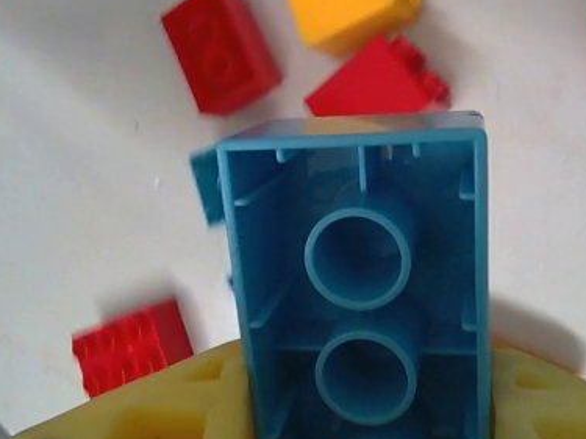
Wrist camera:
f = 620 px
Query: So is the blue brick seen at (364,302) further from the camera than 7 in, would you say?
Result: No.
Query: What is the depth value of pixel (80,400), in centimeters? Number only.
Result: 32.9
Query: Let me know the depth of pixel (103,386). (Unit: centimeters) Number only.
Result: 29.4
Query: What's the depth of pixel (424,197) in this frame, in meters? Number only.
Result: 0.085
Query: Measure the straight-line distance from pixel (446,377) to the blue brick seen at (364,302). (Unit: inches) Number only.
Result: 0.7
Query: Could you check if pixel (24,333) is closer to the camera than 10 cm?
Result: No.
